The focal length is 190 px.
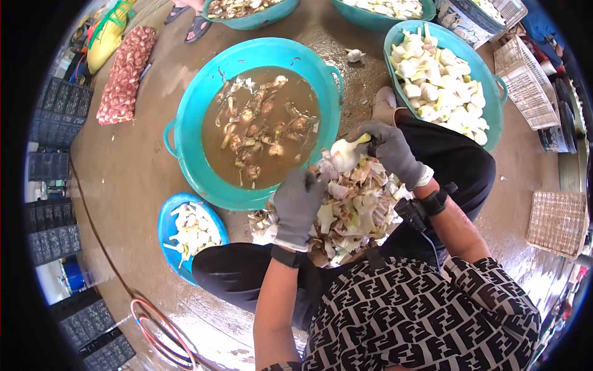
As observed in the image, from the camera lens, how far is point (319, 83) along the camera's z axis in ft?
1.664

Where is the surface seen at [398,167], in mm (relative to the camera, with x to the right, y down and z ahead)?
(127, -28, 264)

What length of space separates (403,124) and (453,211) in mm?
298

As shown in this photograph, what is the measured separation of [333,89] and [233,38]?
0.734m

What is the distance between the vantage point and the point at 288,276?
28.0 centimetres

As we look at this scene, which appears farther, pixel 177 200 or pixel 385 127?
pixel 177 200

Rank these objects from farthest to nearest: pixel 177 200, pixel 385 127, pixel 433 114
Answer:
pixel 177 200 → pixel 433 114 → pixel 385 127

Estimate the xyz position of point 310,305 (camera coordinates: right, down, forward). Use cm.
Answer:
(-0.6, 24.8, 34.1)

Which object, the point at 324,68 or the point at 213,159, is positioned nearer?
the point at 324,68

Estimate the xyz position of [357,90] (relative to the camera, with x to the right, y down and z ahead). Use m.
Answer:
(0.164, -0.363, 0.637)

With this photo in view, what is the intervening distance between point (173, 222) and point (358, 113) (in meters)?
0.877

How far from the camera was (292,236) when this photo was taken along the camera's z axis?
29.6 centimetres

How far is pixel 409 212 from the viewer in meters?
0.296

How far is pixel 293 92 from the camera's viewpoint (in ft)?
1.877

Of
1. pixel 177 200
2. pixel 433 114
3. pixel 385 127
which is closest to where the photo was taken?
pixel 385 127

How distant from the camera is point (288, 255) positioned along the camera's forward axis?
280 millimetres

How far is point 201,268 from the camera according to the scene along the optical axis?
1.094 feet

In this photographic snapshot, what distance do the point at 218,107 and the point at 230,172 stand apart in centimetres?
26.4

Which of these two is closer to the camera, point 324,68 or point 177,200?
point 324,68

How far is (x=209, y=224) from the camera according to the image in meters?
0.647

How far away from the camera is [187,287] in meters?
0.747

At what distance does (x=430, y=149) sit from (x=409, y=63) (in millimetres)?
274

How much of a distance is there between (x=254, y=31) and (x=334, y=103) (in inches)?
28.40
